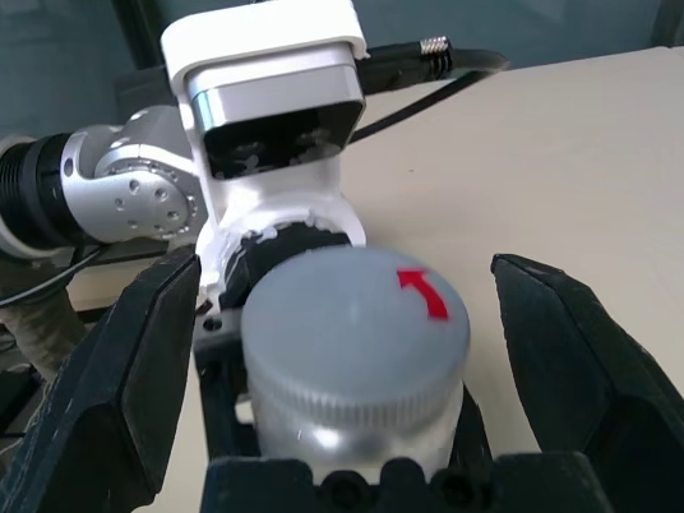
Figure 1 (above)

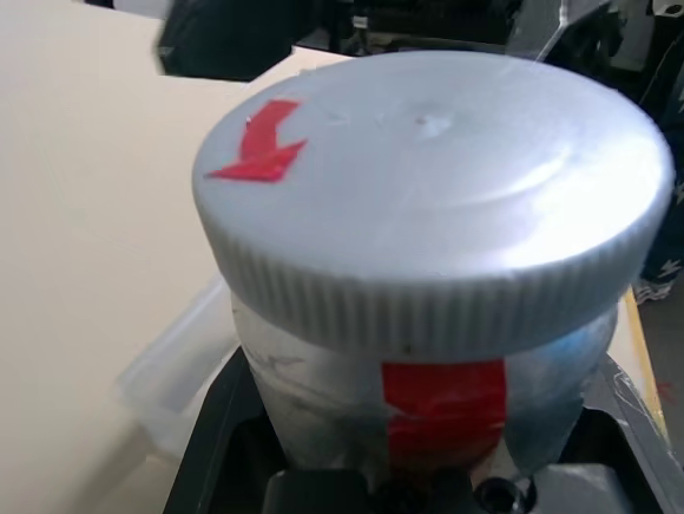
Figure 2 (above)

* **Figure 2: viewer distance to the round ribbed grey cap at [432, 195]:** 6 cm
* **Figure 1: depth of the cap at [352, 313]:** 11 cm
